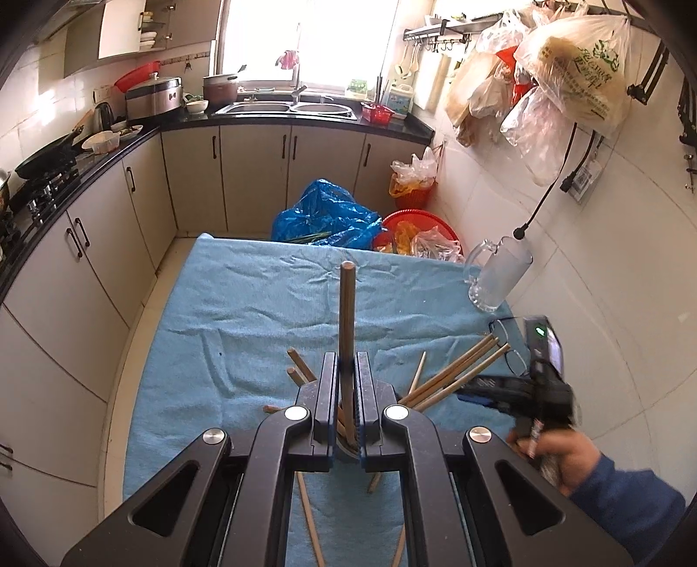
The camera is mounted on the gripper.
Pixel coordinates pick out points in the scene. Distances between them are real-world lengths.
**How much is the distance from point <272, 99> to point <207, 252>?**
1.455 m.

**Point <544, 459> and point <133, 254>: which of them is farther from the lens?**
Point <133, 254>.

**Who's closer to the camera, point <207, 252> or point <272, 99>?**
Point <207, 252>.

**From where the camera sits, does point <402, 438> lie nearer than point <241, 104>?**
Yes.

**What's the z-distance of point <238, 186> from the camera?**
1.303 m.

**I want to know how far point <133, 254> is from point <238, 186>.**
0.671 m.

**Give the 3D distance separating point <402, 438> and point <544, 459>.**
0.221 m.

